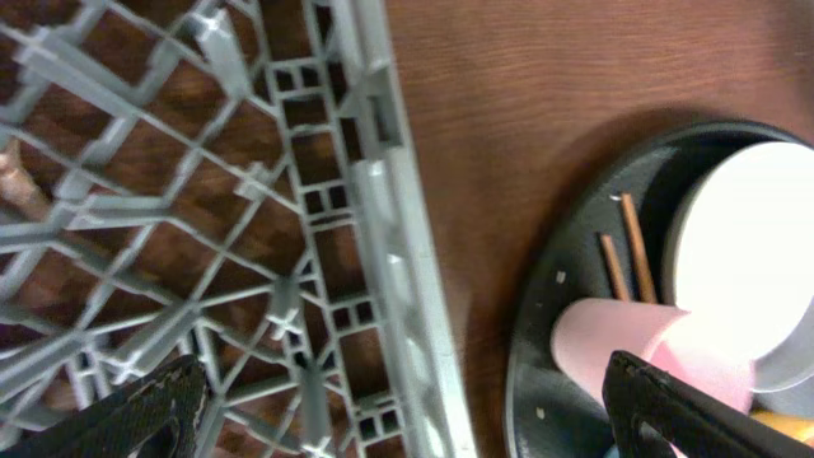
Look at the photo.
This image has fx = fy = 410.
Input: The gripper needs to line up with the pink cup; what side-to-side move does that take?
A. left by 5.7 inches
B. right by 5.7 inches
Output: B
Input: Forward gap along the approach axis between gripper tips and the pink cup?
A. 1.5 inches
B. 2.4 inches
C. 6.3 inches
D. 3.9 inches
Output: D
